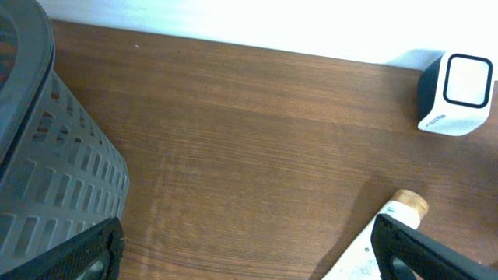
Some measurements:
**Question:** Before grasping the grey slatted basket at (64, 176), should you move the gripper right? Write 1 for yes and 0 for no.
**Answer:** 0

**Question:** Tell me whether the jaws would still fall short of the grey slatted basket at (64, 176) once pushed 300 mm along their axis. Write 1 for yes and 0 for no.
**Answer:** 0

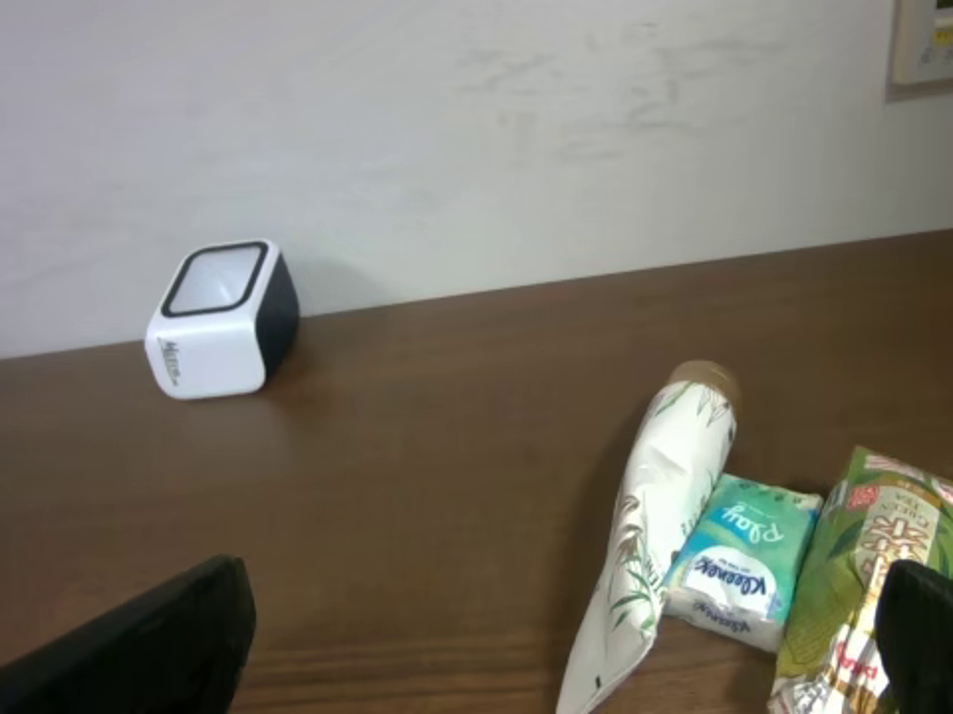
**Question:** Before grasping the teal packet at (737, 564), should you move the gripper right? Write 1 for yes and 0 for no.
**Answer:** 1

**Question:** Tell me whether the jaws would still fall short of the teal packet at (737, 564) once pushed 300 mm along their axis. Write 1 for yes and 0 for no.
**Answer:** 0

